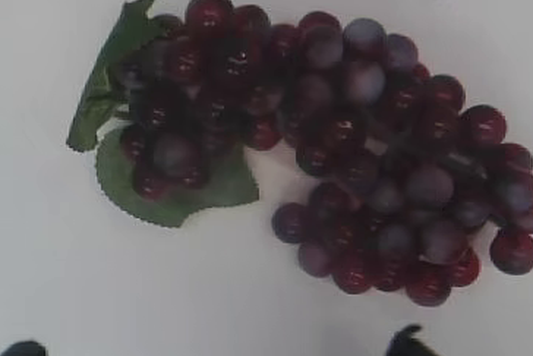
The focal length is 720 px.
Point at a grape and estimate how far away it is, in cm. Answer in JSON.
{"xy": [514, 251], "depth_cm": 28.9}
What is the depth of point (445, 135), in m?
0.285
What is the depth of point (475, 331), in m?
0.322
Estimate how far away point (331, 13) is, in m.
0.328
